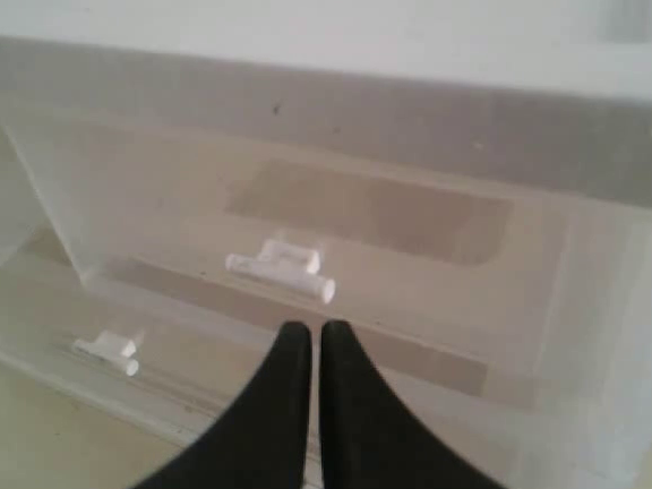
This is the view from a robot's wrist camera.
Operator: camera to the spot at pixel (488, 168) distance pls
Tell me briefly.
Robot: 96 millimetres.
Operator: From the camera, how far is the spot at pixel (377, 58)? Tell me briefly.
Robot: Roughly 102 millimetres.
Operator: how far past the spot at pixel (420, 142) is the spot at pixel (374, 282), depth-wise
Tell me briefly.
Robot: 60 millimetres behind.
